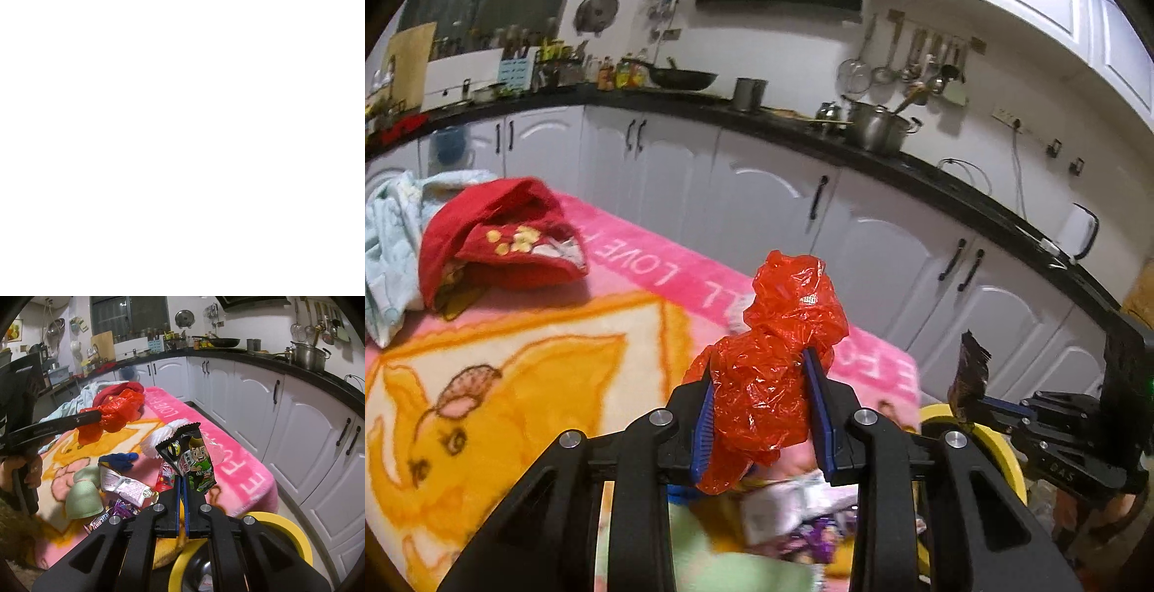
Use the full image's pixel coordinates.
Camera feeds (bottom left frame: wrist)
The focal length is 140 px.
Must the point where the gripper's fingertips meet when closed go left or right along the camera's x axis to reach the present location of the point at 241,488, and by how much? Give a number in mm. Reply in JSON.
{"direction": "right", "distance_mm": 104}

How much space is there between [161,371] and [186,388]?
1.258 feet

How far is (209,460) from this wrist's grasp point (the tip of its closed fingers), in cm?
3.3

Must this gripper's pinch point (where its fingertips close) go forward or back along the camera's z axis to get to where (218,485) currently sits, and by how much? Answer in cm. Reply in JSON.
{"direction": "forward", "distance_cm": 10.3}

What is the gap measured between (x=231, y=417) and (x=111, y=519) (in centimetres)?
108.6

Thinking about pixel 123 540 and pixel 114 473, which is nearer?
pixel 123 540

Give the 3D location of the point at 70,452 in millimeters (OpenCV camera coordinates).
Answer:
(-360, 22, 350)

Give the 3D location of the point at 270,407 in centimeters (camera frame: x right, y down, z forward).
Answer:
(47.7, -19.9, 62.1)

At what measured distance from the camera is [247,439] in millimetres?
911

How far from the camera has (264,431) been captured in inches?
28.53

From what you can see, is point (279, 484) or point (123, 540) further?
point (279, 484)

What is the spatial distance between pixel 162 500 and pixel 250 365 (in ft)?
2.77

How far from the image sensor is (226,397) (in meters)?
1.00

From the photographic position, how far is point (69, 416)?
5.31 inches

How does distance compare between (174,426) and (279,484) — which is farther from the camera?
(279,484)

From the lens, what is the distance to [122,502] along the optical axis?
7.77 inches

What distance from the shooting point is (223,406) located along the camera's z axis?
3.533ft

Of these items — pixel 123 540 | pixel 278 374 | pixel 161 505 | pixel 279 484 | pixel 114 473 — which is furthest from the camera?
pixel 279 484

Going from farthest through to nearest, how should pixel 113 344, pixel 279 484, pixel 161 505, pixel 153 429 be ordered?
1. pixel 113 344
2. pixel 279 484
3. pixel 153 429
4. pixel 161 505

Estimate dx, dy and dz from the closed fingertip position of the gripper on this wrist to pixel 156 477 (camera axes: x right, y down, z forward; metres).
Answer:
(-0.049, 0.025, 0.131)

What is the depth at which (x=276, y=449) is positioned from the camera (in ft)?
2.17

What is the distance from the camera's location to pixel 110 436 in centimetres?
39.1

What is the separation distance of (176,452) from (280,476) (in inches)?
32.30

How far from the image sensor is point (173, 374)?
1.45m

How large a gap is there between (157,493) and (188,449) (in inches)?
4.45

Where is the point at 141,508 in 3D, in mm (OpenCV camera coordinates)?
(-59, 91, 183)

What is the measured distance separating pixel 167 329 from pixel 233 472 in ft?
7.18
